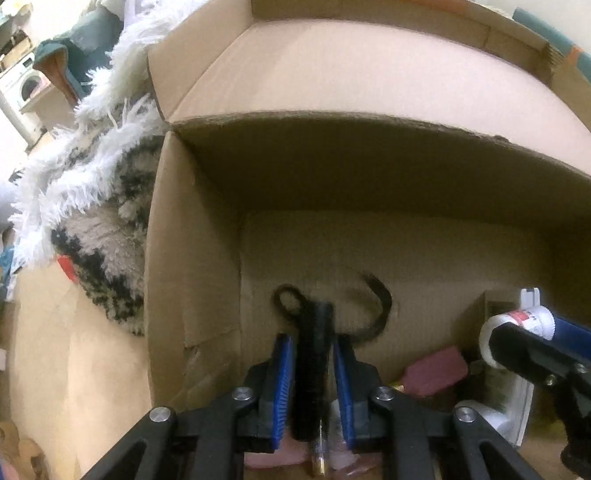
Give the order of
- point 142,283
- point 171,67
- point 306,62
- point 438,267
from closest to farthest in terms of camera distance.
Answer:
1. point 171,67
2. point 306,62
3. point 142,283
4. point 438,267

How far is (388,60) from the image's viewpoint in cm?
10.8

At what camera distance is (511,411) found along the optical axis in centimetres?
10.5

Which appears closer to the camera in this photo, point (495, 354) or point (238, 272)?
point (495, 354)

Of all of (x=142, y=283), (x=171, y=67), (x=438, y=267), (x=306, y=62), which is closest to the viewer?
(x=171, y=67)

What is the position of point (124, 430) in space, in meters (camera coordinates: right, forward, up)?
(-0.146, 0.148, -0.150)

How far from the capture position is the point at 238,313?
168 millimetres

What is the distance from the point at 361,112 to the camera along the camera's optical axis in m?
0.08

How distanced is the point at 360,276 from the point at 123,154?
172 millimetres

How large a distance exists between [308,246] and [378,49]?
131 mm

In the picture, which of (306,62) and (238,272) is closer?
(306,62)

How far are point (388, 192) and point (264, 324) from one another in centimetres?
11.2

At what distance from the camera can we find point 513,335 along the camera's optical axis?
0.278ft

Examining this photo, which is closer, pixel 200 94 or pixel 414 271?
pixel 200 94

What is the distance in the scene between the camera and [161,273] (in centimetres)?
8.2

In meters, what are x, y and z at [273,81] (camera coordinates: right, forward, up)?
(-0.010, 0.094, 0.063)

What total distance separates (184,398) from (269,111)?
109 millimetres

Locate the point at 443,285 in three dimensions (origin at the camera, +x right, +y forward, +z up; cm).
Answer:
(10.2, 16.7, -3.0)

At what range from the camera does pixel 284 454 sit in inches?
5.23

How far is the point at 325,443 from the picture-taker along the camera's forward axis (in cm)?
13.4

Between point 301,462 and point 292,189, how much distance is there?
172 mm

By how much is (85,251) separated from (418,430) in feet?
0.65

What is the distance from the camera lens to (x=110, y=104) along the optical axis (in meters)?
0.15
